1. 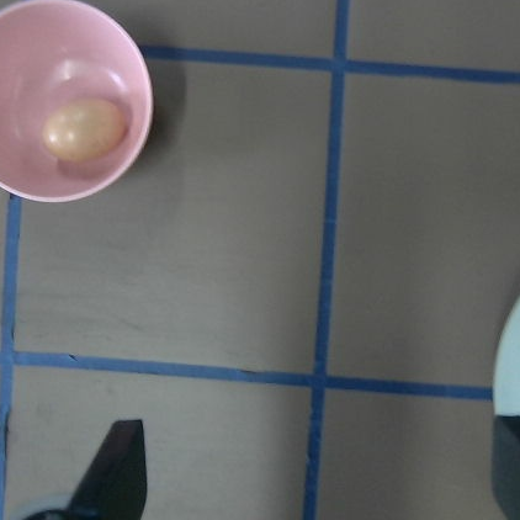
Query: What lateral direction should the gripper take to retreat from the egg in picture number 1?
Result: right
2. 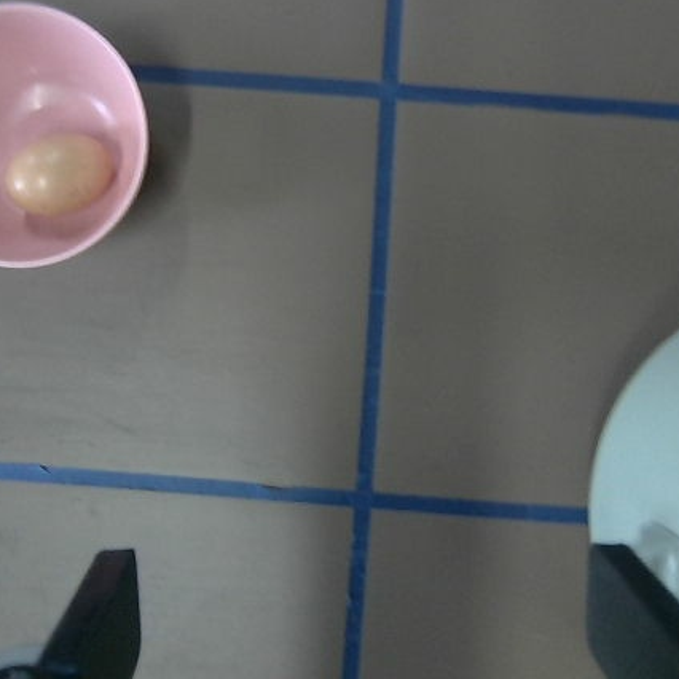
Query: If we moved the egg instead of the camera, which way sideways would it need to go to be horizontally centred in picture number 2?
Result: right
